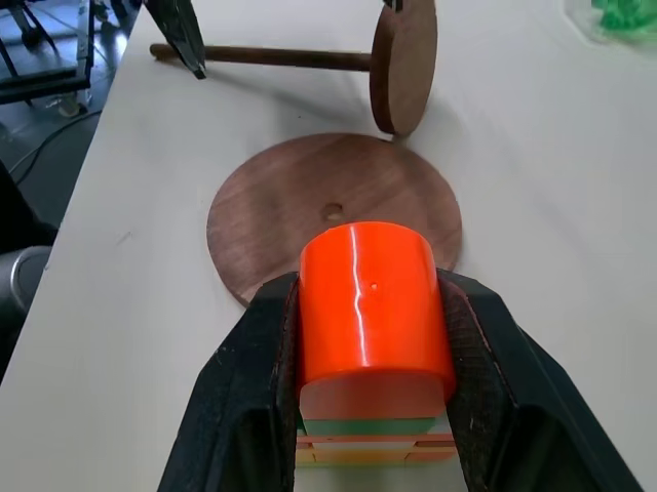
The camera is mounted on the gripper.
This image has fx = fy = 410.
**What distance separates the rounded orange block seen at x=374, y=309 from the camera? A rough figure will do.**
around 8 centimeters

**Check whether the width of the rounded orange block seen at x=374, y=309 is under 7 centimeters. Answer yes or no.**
yes

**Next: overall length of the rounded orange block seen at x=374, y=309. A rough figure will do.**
around 5 centimeters

